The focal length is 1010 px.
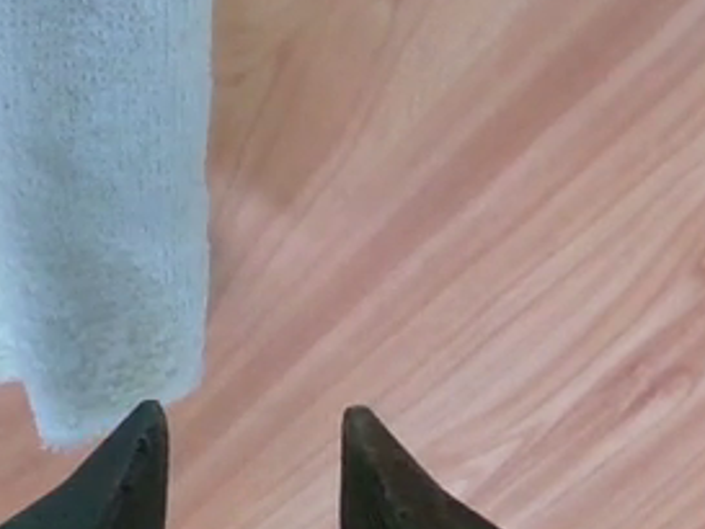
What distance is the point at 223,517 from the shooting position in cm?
21.3

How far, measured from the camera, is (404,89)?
6.60 inches

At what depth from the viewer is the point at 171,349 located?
0.169 metres

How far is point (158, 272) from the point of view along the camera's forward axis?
0.526ft

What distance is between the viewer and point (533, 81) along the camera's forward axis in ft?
0.559

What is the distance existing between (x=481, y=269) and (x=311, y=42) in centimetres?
5.5

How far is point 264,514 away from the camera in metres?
0.214

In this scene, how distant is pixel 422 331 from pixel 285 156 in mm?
46

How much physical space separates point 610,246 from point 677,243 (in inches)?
0.51

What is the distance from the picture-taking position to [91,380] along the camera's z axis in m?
0.165

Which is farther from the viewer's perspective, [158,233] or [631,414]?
[631,414]

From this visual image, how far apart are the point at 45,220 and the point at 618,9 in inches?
3.79

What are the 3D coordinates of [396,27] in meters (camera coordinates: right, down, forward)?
(0.007, -0.037, 0.162)

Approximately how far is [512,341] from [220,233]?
62 millimetres

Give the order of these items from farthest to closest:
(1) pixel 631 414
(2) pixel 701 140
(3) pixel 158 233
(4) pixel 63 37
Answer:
1. (1) pixel 631 414
2. (2) pixel 701 140
3. (3) pixel 158 233
4. (4) pixel 63 37

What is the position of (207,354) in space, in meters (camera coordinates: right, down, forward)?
(-0.028, 0.017, 0.190)

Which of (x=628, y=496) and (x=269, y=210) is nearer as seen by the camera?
(x=269, y=210)

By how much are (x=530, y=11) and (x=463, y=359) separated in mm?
69

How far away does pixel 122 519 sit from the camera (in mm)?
100

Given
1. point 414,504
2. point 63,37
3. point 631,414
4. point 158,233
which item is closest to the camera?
point 414,504

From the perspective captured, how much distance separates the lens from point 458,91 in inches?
6.67

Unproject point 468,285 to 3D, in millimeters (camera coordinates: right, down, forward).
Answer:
(21, 4, 190)
